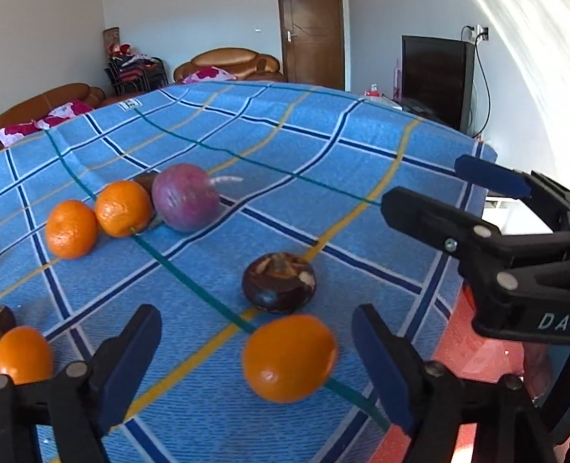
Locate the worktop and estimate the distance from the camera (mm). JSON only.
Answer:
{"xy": [312, 141], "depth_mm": 334}

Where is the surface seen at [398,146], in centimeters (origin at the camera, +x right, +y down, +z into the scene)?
(12.0, -8.9, 28.9)

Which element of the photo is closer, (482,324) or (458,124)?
(482,324)

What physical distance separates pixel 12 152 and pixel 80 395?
463 mm

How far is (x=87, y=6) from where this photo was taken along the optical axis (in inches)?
98.40

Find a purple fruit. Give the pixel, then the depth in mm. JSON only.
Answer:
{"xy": [187, 197], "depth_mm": 194}

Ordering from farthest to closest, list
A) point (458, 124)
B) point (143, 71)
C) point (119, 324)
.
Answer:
1. point (143, 71)
2. point (458, 124)
3. point (119, 324)

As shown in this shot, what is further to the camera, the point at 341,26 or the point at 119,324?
the point at 341,26

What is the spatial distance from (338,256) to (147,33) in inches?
181.27

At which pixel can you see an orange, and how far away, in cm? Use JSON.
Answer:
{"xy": [289, 356], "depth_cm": 10.6}

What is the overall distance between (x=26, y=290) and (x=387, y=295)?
0.256 metres

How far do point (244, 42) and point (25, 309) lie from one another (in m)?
4.259

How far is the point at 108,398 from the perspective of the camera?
0.058 m

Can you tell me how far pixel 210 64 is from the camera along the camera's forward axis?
3225mm

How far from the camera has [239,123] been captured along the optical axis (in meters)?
0.388

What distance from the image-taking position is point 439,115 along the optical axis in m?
1.311

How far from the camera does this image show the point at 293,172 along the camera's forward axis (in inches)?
11.59

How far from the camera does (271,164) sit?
1.025ft

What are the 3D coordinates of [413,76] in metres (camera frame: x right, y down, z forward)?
(0.792, -0.921, 1.495)

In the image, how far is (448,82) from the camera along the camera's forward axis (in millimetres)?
1146

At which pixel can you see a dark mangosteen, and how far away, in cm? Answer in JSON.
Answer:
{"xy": [279, 282], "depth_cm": 15.0}
